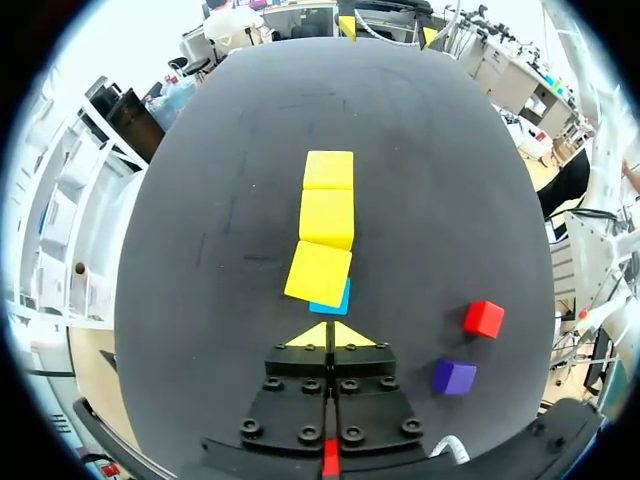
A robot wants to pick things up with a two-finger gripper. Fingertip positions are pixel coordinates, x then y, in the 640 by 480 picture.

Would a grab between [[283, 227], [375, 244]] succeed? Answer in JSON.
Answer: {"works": true}

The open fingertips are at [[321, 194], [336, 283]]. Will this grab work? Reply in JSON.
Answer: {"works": false, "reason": "too_narrow"}

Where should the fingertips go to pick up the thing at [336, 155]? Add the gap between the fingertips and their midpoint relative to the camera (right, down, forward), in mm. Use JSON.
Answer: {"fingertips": [[290, 231], [367, 237]], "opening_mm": 54, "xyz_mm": [-1, -7, 146]}

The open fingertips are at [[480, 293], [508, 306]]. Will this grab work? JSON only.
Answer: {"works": false, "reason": "slips"}

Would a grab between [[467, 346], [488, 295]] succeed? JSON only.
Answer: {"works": true}

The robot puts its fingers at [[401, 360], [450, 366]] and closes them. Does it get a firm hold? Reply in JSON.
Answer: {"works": false, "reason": "finger_hits_object"}

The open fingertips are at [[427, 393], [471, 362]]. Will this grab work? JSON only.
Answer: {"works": true}

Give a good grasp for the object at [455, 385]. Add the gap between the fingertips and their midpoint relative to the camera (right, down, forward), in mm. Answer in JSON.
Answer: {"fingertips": [[417, 376], [476, 374]], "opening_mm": 76, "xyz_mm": [121, 132, 155]}

